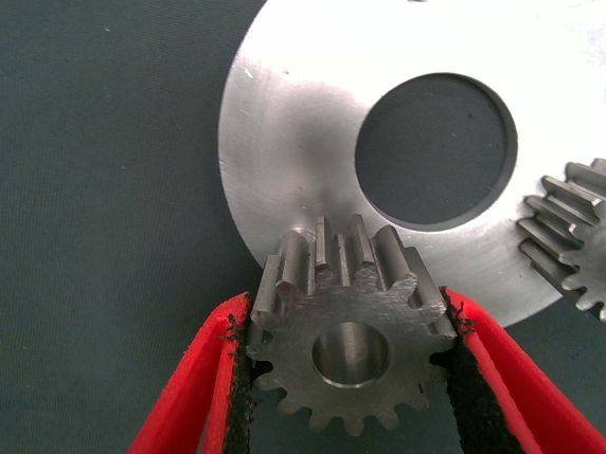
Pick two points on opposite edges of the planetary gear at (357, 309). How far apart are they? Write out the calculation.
True span ≈ 4.6 cm
Endpoints: (324, 426), (380, 230)
Apparent span = √((380 − 324)² + (426 − 230)²) = 204 px
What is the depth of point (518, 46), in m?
0.11
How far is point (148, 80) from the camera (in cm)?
12.1
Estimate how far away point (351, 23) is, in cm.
11.0
